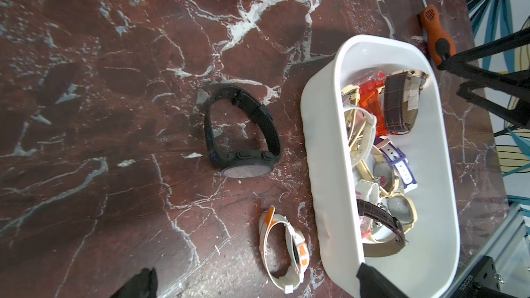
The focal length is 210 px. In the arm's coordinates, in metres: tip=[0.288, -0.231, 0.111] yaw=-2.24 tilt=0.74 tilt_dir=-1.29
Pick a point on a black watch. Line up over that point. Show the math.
Black watch: pixel (245, 163)
Where the gripper would land: (205, 232)
Offset right in the picture ≈ 0.019 m
Offset up in the picture ≈ 0.052 m
Picture right, in the arm's axes = (cos(yaw), sin(yaw)) = (cos(-2.24), sin(-2.24)) = (-0.620, -0.784)
Picture up, in the arm's axes = (-sin(yaw), cos(yaw)) = (0.784, -0.620)
Move = offset right · picture right + offset up · picture up = 0.019 · (-0.620, -0.784) + 0.052 · (0.784, -0.620) = (0.029, -0.047) m
Target = tip + move = (0.288, -0.231) + (0.029, -0.047) = (0.317, -0.278) m
Length of the move = √(0.029² + (-0.047)²) = 0.055 m
Lined up before moving (within 0.02 m)? 0.055 ≥ 0.02, so no
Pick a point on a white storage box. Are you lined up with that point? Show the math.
White storage box: pixel (421, 269)
Where the gripper would land: (205, 232)
Offset right in the picture ≈ 0.240 m
Offset up in the picture ≈ -0.056 m
Picture right, in the arm's axes = (cos(yaw), sin(yaw)) = (cos(-2.24), sin(-2.24)) = (-0.620, -0.784)
Picture up, in the arm's axes = (-sin(yaw), cos(yaw)) = (0.784, -0.620)
Move = offset right · picture right + offset up · picture up = 0.240 · (-0.620, -0.784) + (-0.056) · (0.784, -0.620) = (-0.193, -0.153) m
Target = tip + move = (0.288, -0.231) + (-0.193, -0.153) = (0.095, -0.384) m
Length of the move = √((-0.193)² + (-0.153)²) = 0.246 m
Lined up (within 0.02 m)? 0.246 ≥ 0.02, so no
